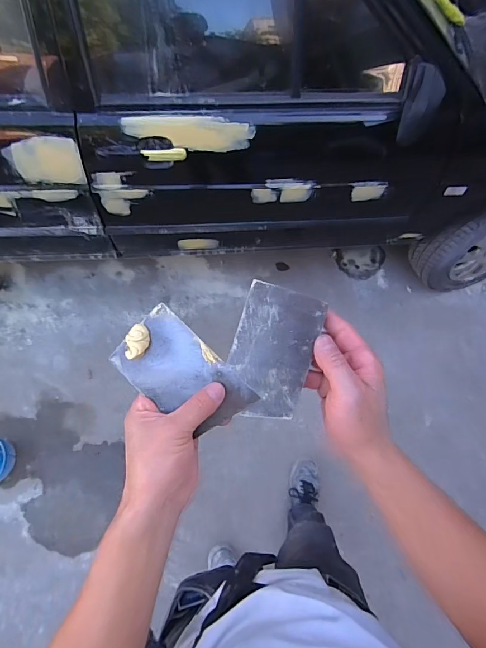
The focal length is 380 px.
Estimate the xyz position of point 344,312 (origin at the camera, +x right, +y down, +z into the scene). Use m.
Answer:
(0.476, -0.054, 1.772)

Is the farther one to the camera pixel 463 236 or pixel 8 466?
pixel 463 236

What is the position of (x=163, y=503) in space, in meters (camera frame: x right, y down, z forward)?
(-0.064, 0.145, 0.305)

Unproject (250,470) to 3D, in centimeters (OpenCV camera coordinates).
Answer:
(2.8, 53.6, 138.5)

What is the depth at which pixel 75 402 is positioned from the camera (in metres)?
1.473

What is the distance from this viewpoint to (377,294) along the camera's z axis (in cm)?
179.3

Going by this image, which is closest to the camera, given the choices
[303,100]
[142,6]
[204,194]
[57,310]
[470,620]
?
[470,620]

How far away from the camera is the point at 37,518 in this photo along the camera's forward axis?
1252mm

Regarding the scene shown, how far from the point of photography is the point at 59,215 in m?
1.142

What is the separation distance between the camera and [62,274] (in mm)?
1702

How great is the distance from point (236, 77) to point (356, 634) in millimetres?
1759

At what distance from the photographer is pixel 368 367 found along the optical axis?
31.7cm

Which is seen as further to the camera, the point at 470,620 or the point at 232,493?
the point at 232,493

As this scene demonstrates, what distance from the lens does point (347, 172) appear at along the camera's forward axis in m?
1.183

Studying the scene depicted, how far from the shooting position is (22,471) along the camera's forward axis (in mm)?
1335

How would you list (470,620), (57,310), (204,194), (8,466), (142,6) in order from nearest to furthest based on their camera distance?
(470,620) < (142,6) < (204,194) < (8,466) < (57,310)

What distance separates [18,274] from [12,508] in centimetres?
97.2

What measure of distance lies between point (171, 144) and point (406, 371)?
1235 millimetres

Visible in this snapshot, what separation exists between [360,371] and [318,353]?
38 millimetres

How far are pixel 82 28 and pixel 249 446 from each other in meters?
1.313

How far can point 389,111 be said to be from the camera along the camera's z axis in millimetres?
1026

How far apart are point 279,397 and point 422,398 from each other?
1.385 metres

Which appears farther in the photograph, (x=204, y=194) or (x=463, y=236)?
(x=463, y=236)
